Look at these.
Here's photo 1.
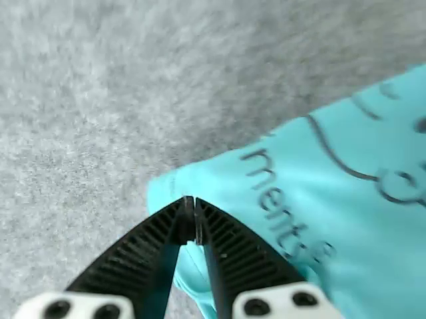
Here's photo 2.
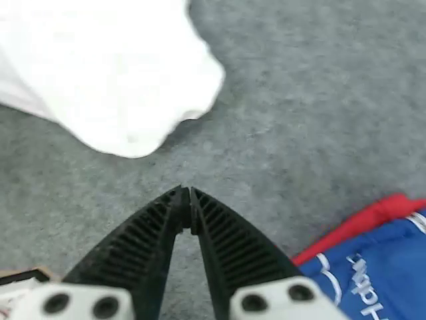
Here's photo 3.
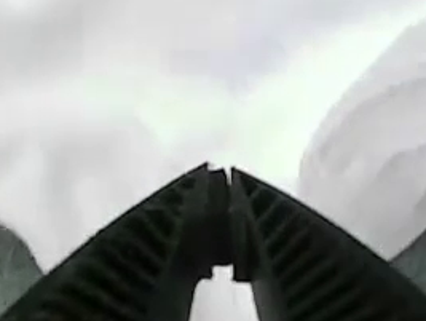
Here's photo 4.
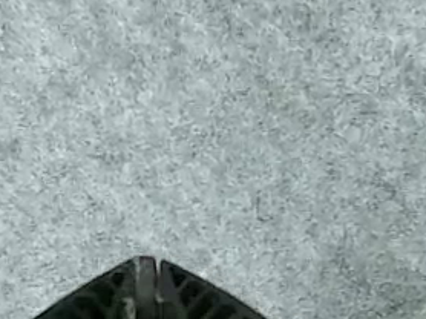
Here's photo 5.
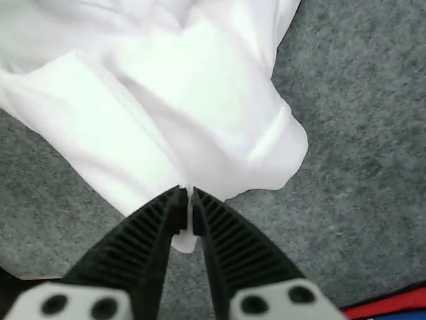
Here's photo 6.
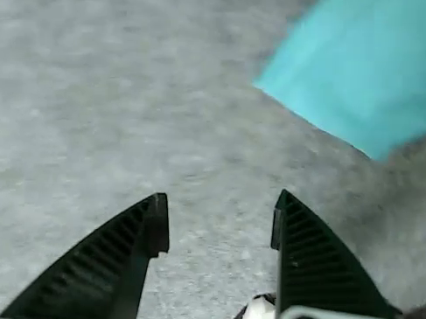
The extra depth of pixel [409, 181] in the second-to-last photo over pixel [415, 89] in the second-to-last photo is 30 millimetres.
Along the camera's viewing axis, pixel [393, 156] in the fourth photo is 199 millimetres out.
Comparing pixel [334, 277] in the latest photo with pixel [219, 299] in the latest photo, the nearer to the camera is pixel [334, 277] in the latest photo.
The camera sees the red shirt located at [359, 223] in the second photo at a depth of 283 millimetres.
